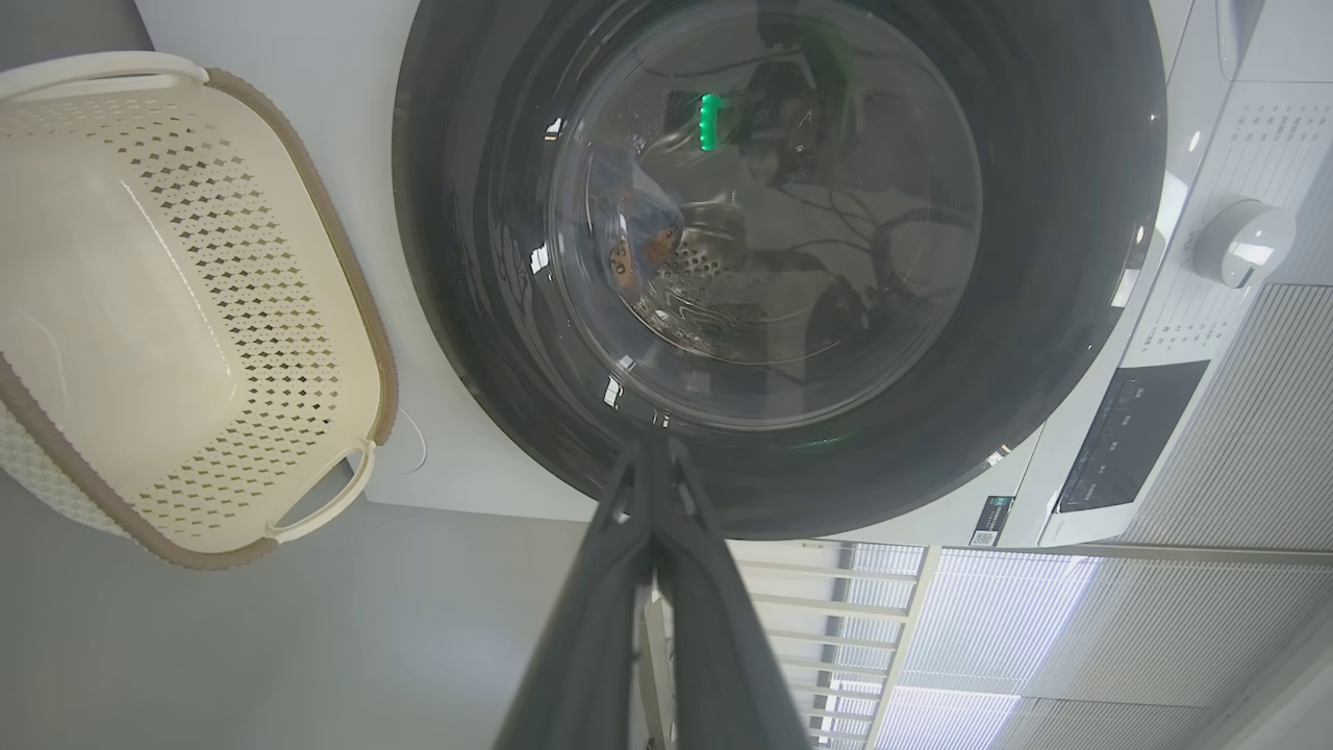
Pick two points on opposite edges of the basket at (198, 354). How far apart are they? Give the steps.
True size ≈ 29.3 cm
Opposite edges: (198, 68), (198, 567)
Size in pixels = 567 − 68 = 499 px
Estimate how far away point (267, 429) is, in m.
0.422
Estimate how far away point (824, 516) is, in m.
0.392
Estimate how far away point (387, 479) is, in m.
0.537
